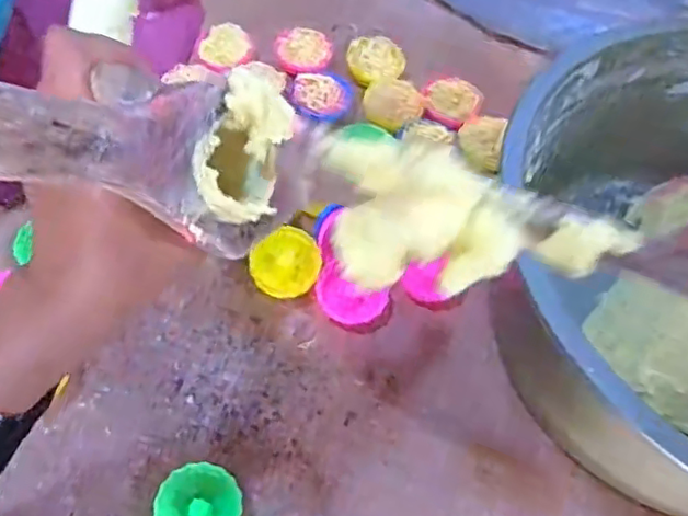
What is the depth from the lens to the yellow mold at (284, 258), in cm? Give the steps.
Edges: (246, 260), (322, 260)
True size across the line of sight ≈ 6.8 cm
Size in the image = 322 - 246 = 76 px
Focal length ≈ 670 px
Depth = focal length * true size / size in the image = 670 * 6.8 / 76 = 59.9 cm
